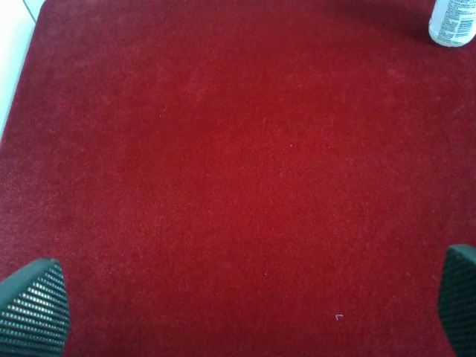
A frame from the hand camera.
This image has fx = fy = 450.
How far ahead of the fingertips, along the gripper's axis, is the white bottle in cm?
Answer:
38.9 centimeters.
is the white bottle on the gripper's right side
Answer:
Yes.
